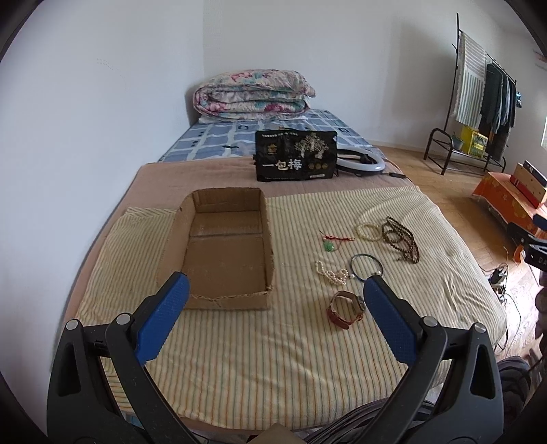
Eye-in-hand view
Prompt: Now determine: the black snack bag at (296,155) or the striped bedspread at (274,348), which is farther from the camera? Answer in a sentence.
Response: I think the black snack bag.

Prompt: With the gripper opened to 0.3 m, will the black snack bag at (296,155) fit between the fingers? Yes or no?
Response: Yes.

Prompt: How far is it from the folded quilt at (253,96) over to the striped bedspread at (274,348)? Answer in a sentence.
Response: I get 1.261 m.

